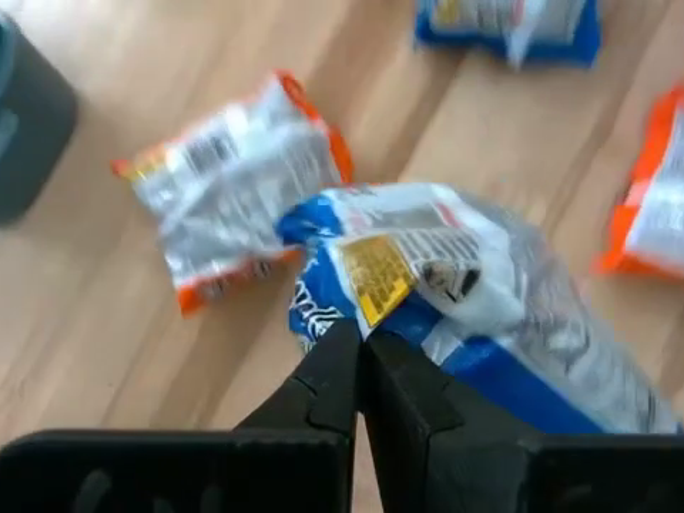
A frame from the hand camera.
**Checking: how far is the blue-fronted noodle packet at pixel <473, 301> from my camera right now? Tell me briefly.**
About 11.3cm from the camera.

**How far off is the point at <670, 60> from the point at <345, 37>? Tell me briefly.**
That's roughly 20.2cm.

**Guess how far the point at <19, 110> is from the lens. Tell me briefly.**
Approximately 25.8cm.

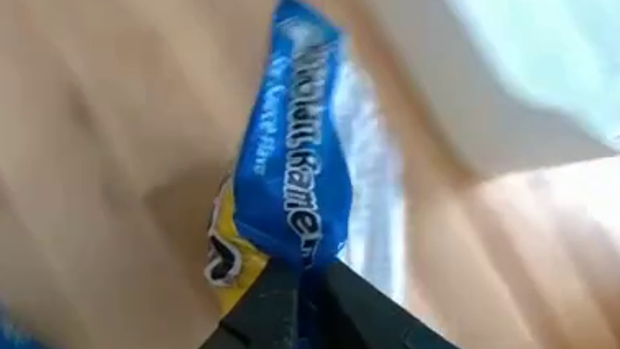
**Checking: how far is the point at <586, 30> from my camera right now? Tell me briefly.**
About 32.1cm from the camera.

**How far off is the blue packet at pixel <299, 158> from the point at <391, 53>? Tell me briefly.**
That's roughly 18.2cm.

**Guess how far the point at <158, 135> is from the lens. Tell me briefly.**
Approximately 22.4cm.

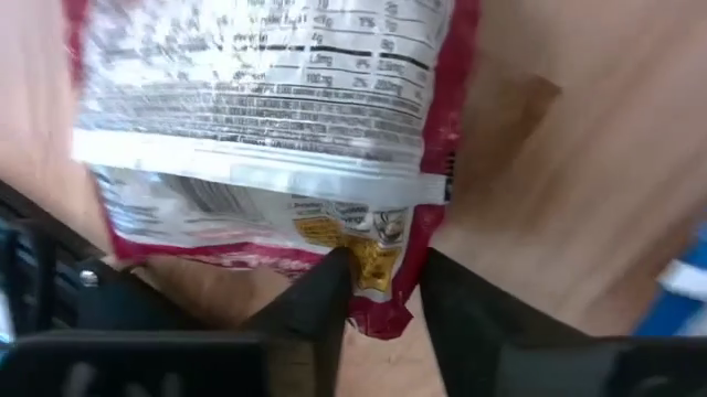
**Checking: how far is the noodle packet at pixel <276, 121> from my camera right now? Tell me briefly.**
About 8.3cm from the camera.

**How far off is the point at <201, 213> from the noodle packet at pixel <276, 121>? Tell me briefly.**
That's roughly 4.4cm.

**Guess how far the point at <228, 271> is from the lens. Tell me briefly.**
Approximately 17.2cm.

